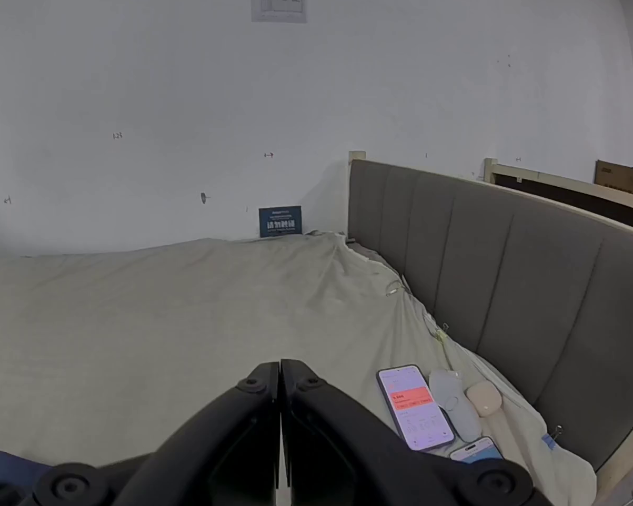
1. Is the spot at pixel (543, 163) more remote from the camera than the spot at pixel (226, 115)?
yes
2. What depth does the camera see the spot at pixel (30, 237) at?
Somewhere near 934 mm.
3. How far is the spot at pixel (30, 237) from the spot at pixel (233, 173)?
Just about 1019 mm.
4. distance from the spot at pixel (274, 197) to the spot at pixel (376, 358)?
848 mm or so.
